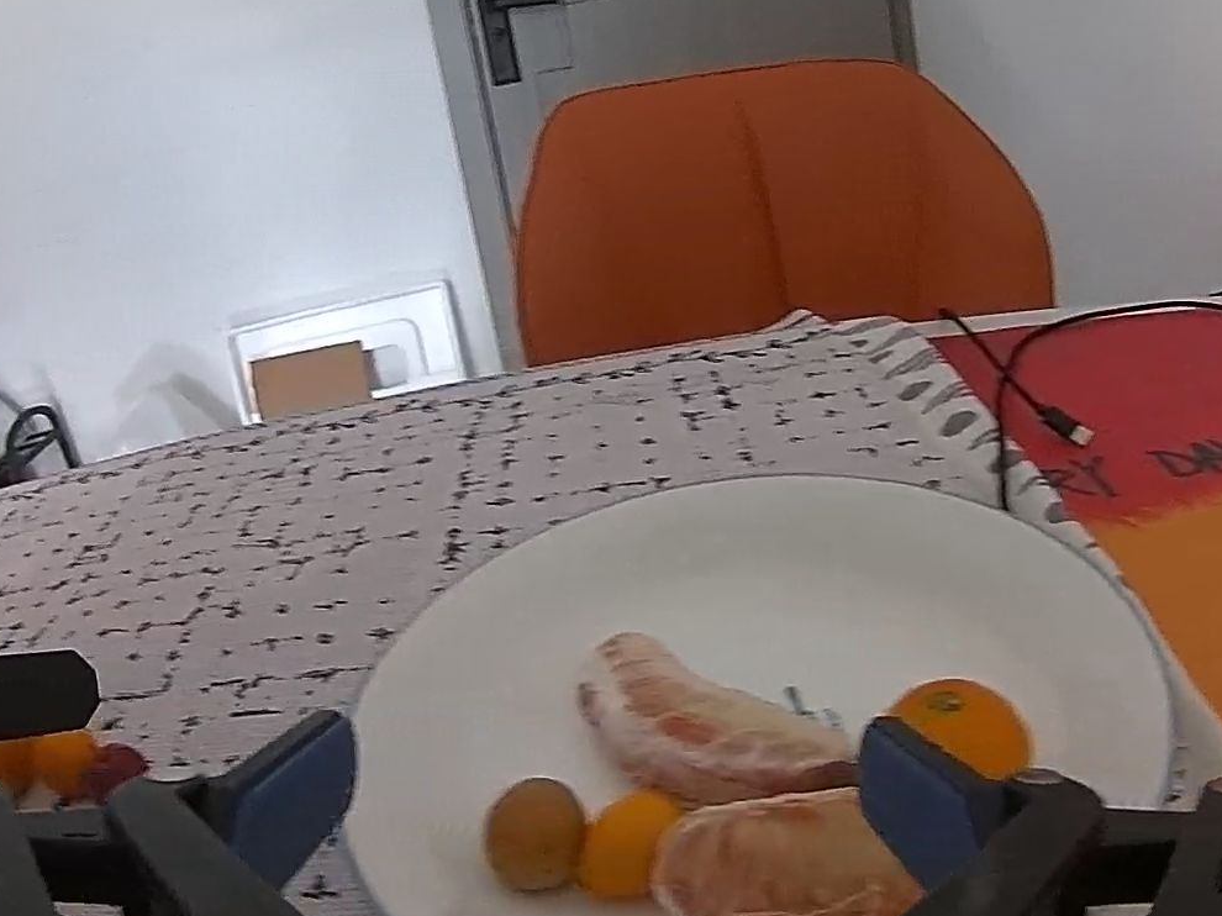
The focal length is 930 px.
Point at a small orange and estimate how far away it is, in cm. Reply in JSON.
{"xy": [620, 846], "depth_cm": 19.8}
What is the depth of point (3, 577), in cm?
43.6
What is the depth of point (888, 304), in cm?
79.1
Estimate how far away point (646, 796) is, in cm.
20.7
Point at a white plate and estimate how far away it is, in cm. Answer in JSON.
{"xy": [838, 589], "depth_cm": 28.0}
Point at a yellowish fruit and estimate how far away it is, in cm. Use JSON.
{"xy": [537, 824], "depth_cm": 20.4}
